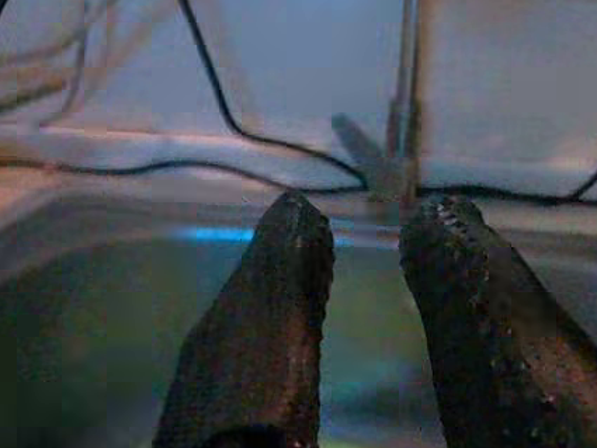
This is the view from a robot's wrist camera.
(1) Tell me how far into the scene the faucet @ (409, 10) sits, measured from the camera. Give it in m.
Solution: It's about 0.348 m away.
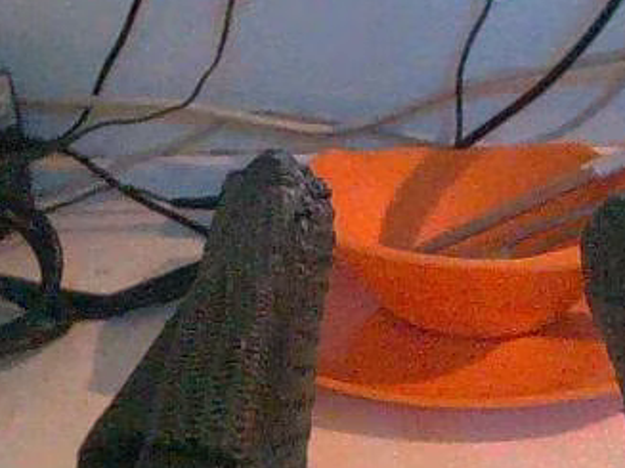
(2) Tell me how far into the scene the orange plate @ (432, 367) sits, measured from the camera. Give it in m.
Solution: It's about 0.314 m away.
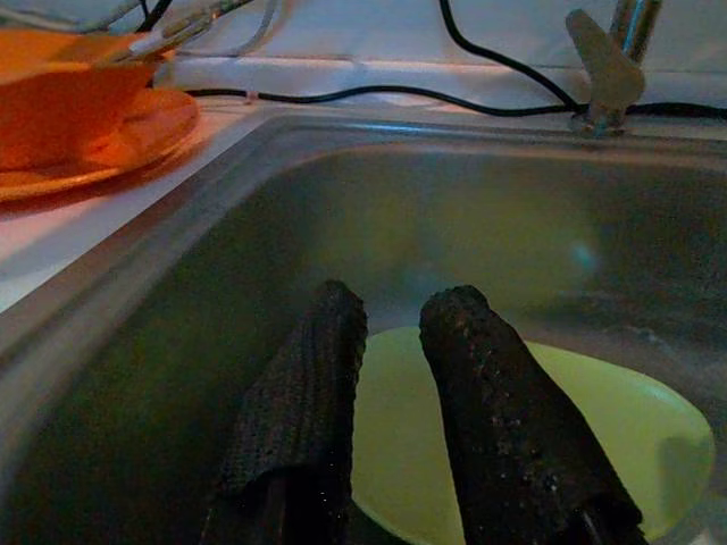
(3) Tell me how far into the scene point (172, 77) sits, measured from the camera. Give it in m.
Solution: It's about 0.407 m away.
